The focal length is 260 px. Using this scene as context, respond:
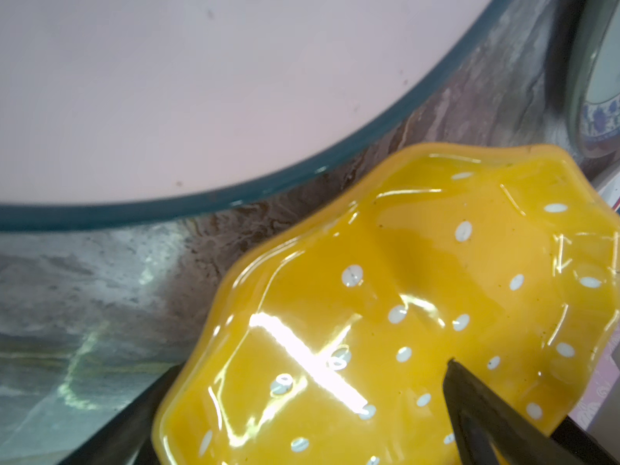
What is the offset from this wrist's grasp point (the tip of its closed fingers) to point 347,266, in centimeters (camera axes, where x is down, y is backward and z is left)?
(-3.8, 0.0, -1.2)

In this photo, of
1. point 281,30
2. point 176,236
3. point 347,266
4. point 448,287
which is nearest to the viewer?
point 281,30

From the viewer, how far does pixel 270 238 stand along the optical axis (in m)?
0.088

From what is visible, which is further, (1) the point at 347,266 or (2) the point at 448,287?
(2) the point at 448,287

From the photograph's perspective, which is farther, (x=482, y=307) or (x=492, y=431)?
(x=482, y=307)

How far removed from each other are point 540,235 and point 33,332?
0.205 metres

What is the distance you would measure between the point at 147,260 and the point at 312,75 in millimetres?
62

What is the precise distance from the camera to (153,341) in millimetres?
89

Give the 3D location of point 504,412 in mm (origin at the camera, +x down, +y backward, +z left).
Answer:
(44, -68, -51)

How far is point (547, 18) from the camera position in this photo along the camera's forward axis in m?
0.089

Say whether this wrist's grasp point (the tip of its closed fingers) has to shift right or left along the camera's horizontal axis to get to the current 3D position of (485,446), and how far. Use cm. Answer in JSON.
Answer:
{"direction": "right", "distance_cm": 5.1}

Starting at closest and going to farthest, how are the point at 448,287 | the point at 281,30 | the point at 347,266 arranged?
the point at 281,30 < the point at 347,266 < the point at 448,287

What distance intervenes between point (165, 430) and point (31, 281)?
0.175ft

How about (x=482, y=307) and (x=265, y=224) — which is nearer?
(x=265, y=224)

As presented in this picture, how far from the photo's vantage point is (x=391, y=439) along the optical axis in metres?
0.142

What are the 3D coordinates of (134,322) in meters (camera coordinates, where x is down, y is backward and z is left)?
(0.026, -0.082, 0.054)

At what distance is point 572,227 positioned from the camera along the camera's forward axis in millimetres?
133

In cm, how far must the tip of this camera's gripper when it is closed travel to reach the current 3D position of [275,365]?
1.5

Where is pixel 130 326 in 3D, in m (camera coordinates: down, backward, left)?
(0.027, -0.082, 0.055)

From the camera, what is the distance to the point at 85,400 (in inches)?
3.56

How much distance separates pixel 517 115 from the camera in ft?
0.365

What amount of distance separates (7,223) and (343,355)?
103mm

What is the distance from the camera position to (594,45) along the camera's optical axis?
0.080 metres

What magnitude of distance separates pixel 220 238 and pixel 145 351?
4.7 centimetres

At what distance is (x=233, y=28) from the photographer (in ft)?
0.163

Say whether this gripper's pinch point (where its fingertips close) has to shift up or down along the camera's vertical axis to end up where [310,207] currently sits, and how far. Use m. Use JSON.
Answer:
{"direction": "up", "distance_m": 0.057}
